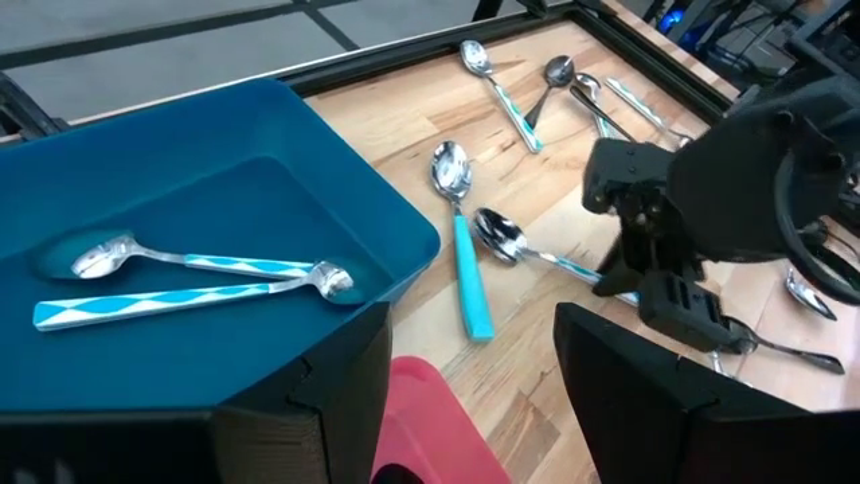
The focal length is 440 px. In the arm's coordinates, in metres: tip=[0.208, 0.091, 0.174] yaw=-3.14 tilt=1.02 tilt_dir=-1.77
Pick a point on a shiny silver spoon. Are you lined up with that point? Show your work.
Shiny silver spoon: pixel (67, 313)
Going straight down, the gripper lands at: (353, 459)
Error right in the image ≈ -0.170 m
Error up in the image ≈ 0.061 m
Image right, in the arm's axes = (cos(yaw), sin(yaw)) = (cos(-3.14), sin(-3.14)) = (-1.000, -0.002)
Image up, in the arm's axes = (-sin(yaw), cos(yaw)) = (0.002, -1.000)
Move = error right × image right + error up × image up = -0.170 × (-1.000, -0.002) + 0.061 × (0.002, -1.000) = (0.170, -0.061) m
New position = tip + move = (0.208, 0.091) + (0.170, -0.061) = (0.378, 0.030) m
Distance to move = √(0.170² + (-0.061)²) = 0.181 m
Lined up (within 0.02 m)? 0.181 ≥ 0.02, so no
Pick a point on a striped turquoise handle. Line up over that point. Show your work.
Striped turquoise handle: pixel (278, 269)
Going straight down, the gripper lands at: (353, 459)
Error right in the image ≈ -0.066 m
Error up in the image ≈ 0.111 m
Image right, in the arm's axes = (cos(yaw), sin(yaw)) = (cos(-3.14), sin(-3.14)) = (-1.000, -0.002)
Image up, in the arm's axes = (-sin(yaw), cos(yaw)) = (0.002, -1.000)
Move = error right × image right + error up × image up = -0.066 × (-1.000, -0.002) + 0.111 × (0.002, -1.000) = (0.066, -0.111) m
New position = tip + move = (0.208, 0.091) + (0.066, -0.111) = (0.274, -0.020) m
Distance to move = √(0.066² + (-0.111)²) = 0.129 m
Already lined up (within 0.02 m)? 0.129 ≥ 0.02, so no
